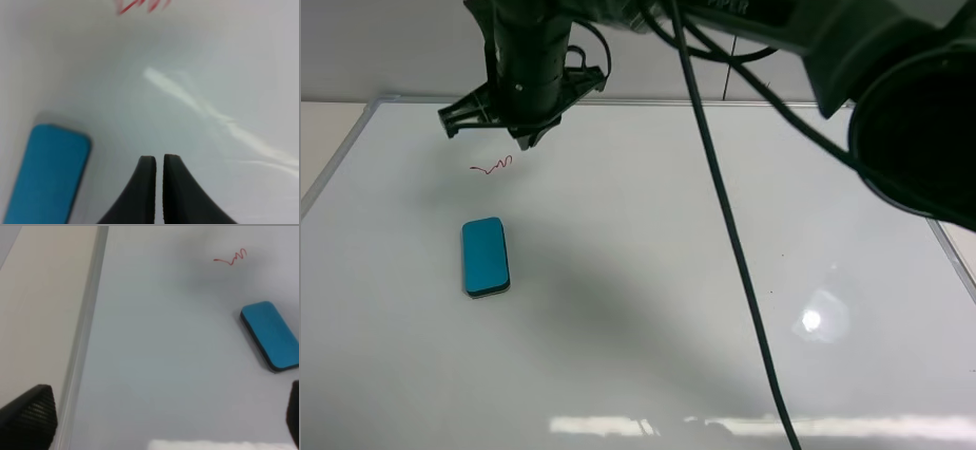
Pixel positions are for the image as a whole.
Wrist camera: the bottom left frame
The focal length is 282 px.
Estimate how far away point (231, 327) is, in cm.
41.9
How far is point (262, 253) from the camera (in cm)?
50.9
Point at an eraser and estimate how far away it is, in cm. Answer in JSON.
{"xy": [271, 334], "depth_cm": 39.1}
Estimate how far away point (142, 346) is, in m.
0.403
